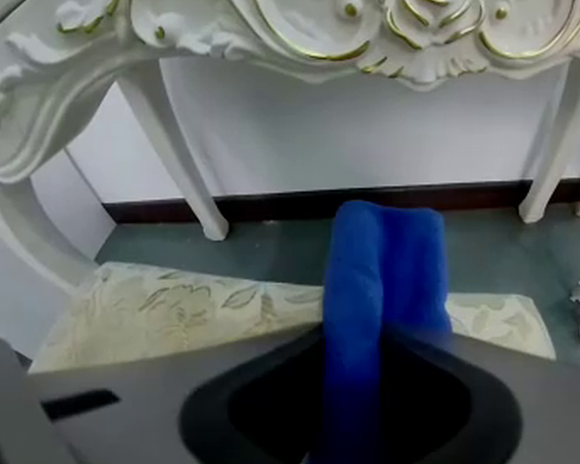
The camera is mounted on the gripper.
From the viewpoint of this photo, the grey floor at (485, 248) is 55.4cm away.
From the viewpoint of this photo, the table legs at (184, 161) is 58.5cm away.
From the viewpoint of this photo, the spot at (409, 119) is 49.4cm away.
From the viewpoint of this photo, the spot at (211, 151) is 66.3cm away.
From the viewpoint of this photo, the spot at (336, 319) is 10.2cm away.
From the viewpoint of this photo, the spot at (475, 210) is 62.0cm away.
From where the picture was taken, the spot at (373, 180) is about 64.5cm away.
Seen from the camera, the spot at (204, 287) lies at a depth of 16.4cm.
